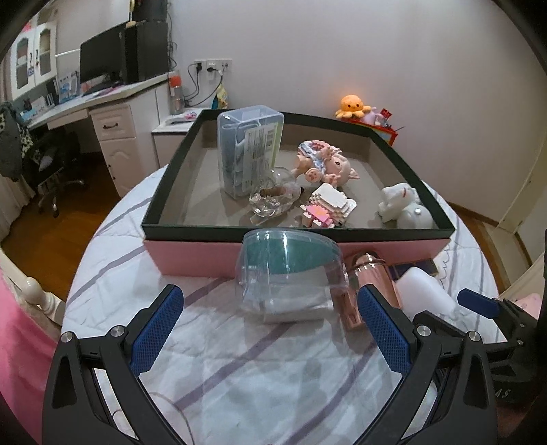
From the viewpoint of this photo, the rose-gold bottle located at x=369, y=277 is 14 cm away.
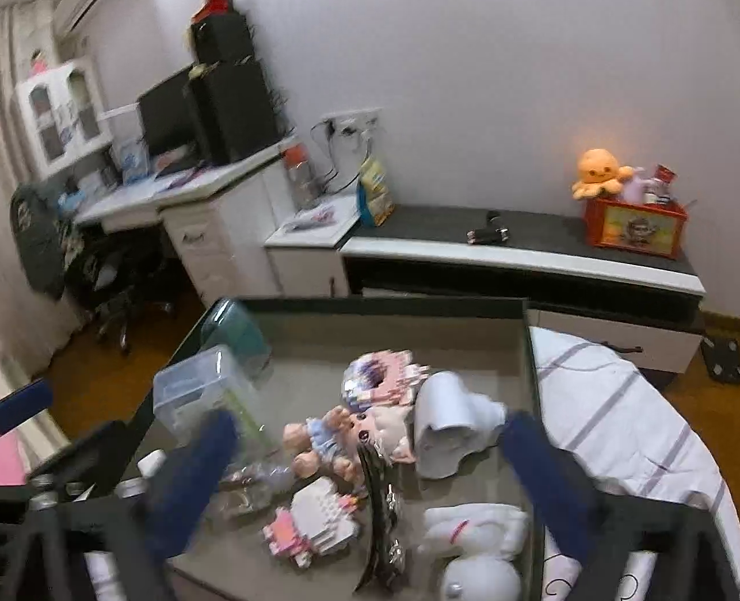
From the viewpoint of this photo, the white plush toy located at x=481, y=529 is 13 cm away.
